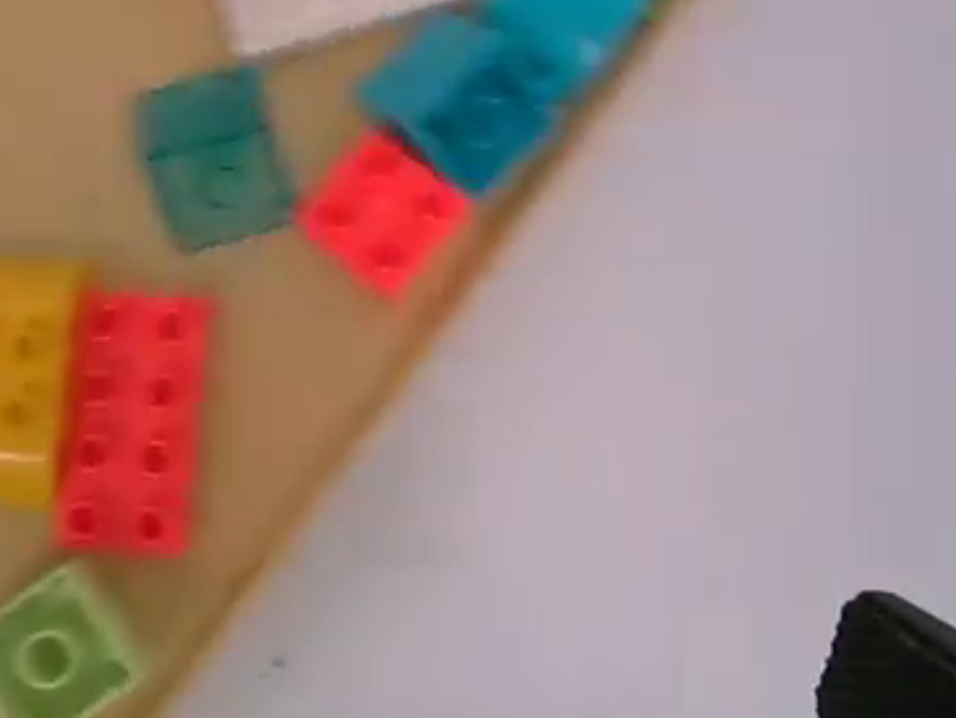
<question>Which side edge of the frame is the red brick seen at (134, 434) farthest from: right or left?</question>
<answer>Right.</answer>
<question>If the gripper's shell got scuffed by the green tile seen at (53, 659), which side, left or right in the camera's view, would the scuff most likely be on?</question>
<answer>Left.</answer>
